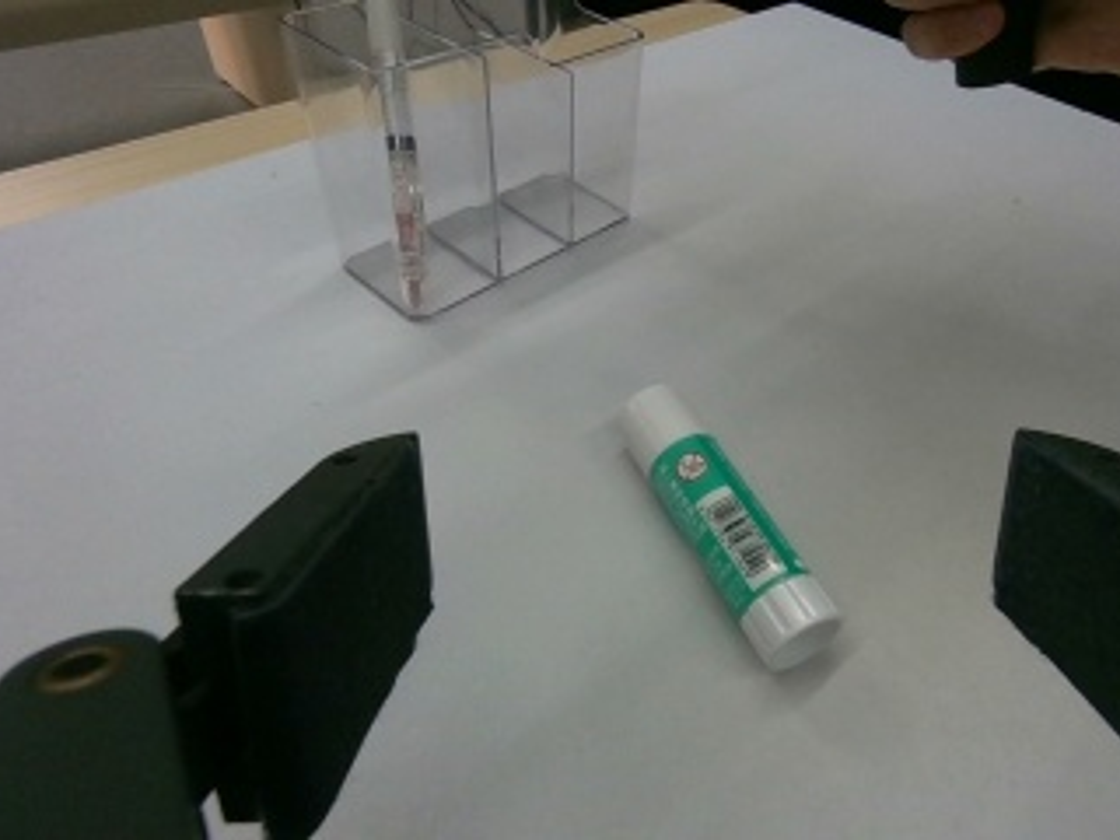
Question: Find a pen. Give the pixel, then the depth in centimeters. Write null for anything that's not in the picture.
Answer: (400, 173), 25.9 cm

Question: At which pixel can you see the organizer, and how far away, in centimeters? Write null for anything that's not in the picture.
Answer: (491, 159), 27.6 cm

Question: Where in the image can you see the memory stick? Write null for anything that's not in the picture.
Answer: null

